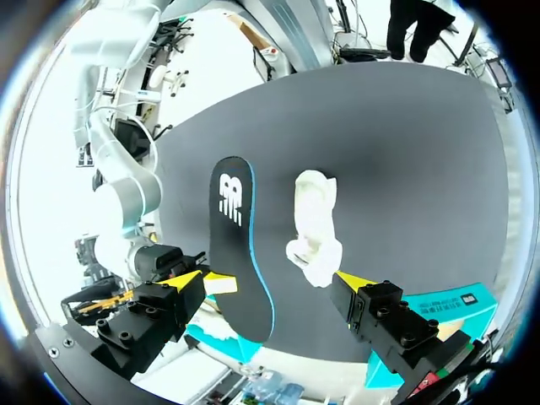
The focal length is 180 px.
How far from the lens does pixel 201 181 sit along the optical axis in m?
0.628

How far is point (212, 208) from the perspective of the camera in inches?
8.20

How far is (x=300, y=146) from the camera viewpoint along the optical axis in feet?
1.469

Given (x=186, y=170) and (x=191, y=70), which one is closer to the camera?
(x=186, y=170)

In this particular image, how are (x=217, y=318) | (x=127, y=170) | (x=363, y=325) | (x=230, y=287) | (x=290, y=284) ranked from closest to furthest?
(x=363, y=325) → (x=230, y=287) → (x=127, y=170) → (x=290, y=284) → (x=217, y=318)

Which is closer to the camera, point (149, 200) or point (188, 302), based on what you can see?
point (188, 302)

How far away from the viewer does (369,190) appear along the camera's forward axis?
0.380 meters

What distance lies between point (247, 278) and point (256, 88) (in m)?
0.550

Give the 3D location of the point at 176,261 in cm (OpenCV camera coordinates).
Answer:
(-14.2, 8.4, 24.1)

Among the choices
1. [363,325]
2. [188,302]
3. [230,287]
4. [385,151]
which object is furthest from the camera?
[385,151]

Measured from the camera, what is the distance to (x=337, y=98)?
0.383 m

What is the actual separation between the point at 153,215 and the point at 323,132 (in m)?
0.907

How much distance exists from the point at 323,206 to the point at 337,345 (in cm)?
49.6

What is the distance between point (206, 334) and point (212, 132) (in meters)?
0.849

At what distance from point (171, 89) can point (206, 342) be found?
9.064 feet

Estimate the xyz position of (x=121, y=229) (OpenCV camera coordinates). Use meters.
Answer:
(-0.289, 0.044, 0.262)

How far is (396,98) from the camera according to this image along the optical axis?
30.7cm

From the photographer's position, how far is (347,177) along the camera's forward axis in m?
0.402

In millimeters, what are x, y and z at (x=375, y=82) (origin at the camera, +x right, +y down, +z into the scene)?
(287, -334, 325)

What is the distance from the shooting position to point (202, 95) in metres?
1.624

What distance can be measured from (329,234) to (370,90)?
392 millimetres

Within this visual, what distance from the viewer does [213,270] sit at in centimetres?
21.7

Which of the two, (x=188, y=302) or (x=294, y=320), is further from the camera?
(x=294, y=320)
